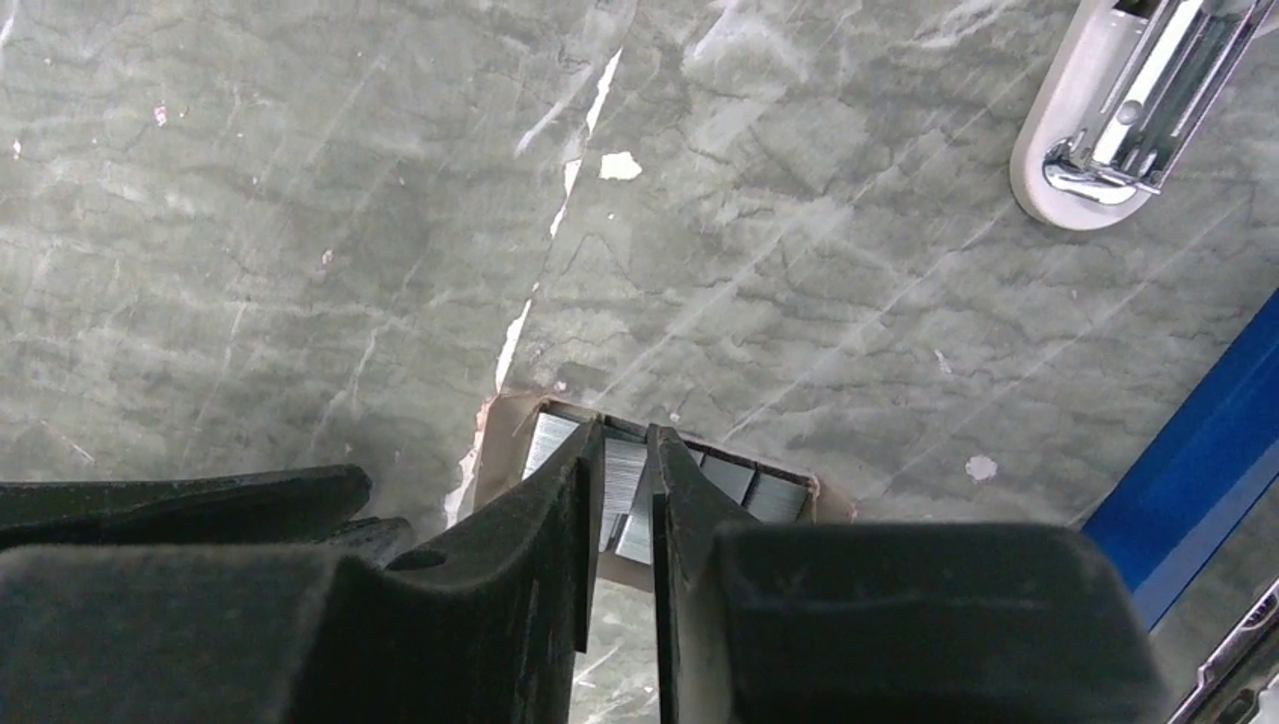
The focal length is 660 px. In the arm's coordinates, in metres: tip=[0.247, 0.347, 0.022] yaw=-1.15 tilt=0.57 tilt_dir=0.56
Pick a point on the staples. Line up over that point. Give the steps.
Staples: at (762, 490)
Going straight down, the gripper lands at: (631, 425)
Gap right in the picture ≈ 0.032 m
Gap up in the picture ≈ -0.017 m
Picture right, in the arm's axes = (cos(yaw), sin(yaw)) = (cos(-1.15), sin(-1.15)) = (0.408, -0.913)
Picture up, in the arm's axes = (-sin(yaw), cos(yaw)) = (0.913, 0.408)
Move = gap right × picture right + gap up × picture up = 0.032 × (0.408, -0.913) + (-0.017) × (0.913, 0.408) = (-0.002, -0.036) m
Target = tip + move = (0.247, 0.347) + (-0.002, -0.036) = (0.245, 0.311) m
Length of the move = √((-0.002)² + (-0.036)²) = 0.036 m
Lined up to begin with (within 0.02 m)? 0.036 ≥ 0.02, so no
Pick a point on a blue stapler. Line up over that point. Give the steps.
Blue stapler: at (1199, 445)
Going straight down, the gripper lands at: (631, 425)
Gap right in the picture ≈ 0.128 m
Gap up in the picture ≈ 0.000 m
Picture right, in the arm's axes = (cos(yaw), sin(yaw)) = (cos(-1.15), sin(-1.15)) = (0.408, -0.913)
Picture up, in the arm's axes = (-sin(yaw), cos(yaw)) = (0.913, 0.408)
Move = gap right × picture right + gap up × picture up = 0.128 × (0.408, -0.913) + 0.000 × (0.913, 0.408) = (0.052, -0.117) m
Target = tip + move = (0.247, 0.347) + (0.052, -0.117) = (0.299, 0.230) m
Length of the move = √(0.052² + (-0.117)²) = 0.128 m
Lined up to begin with (within 0.02 m)? 0.128 ≥ 0.02, so no
